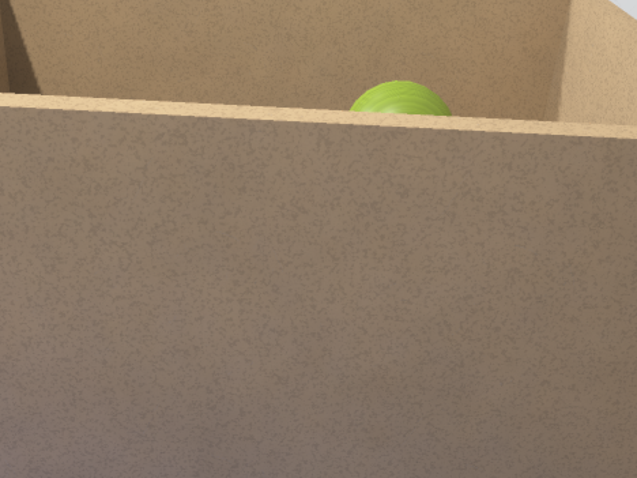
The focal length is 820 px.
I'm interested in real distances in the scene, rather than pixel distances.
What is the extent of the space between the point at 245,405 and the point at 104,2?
0.287 meters

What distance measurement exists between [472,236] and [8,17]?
34.8 centimetres

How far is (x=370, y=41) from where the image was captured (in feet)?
1.733

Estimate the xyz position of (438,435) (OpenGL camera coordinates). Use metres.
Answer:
(0.053, -0.086, -0.365)

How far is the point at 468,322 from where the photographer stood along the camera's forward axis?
336 mm

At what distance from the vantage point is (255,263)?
318 millimetres

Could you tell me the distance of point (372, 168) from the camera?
0.984 ft

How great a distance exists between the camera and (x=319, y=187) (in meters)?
0.303

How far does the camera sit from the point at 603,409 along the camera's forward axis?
361 millimetres

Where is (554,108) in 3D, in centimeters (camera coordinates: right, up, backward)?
(15.2, 8.4, -53.8)

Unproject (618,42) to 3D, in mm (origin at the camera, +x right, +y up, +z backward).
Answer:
(160, 104, -445)

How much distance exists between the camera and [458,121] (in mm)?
301

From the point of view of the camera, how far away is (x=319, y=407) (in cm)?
35.5

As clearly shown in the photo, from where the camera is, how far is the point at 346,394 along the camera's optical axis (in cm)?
35.2
